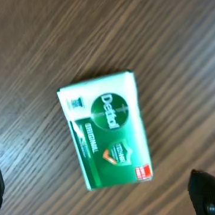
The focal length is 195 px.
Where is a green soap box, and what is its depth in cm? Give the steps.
Pixel: (106, 137)
Opposite edges: (94, 79), (117, 184)
Span in the image = √((117 − 94)² + (184 − 79)²) = 107 px
True span ≈ 8.5 cm
Distance from the camera = focal length × true span ÷ span in the image = 195 × 8.5 ÷ 107 = 15.5 cm
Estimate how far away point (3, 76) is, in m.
0.168
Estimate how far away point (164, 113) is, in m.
0.164
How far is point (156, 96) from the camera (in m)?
0.162
